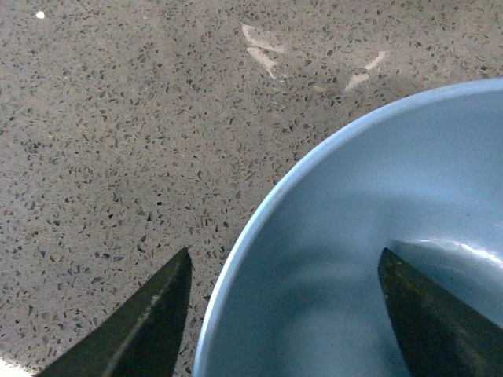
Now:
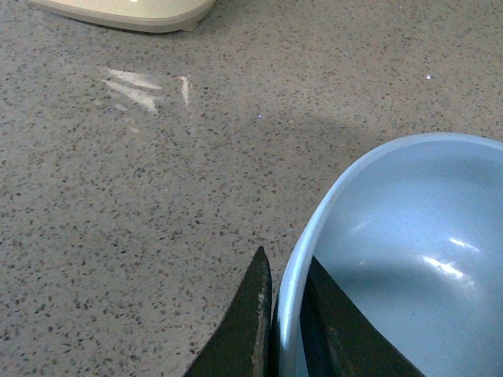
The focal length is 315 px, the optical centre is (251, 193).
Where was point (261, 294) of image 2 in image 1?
on the gripper
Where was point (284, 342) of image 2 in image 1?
moved
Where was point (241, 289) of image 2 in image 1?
on the gripper
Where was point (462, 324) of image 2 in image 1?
out of view
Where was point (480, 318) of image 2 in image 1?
out of view
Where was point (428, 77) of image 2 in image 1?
out of view
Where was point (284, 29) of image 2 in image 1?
out of view
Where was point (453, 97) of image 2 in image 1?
out of view
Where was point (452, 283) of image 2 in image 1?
out of view
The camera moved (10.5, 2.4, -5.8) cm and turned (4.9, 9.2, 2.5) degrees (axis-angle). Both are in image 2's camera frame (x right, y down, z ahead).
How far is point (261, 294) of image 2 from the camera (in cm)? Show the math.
Same point in image 1: it moves with the camera, so can't triangulate
Depth by eye ≈ 7.4 cm
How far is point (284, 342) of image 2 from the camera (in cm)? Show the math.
Same point in image 1: it moved, so can't triangulate
Depth by eye ≈ 7.1 cm
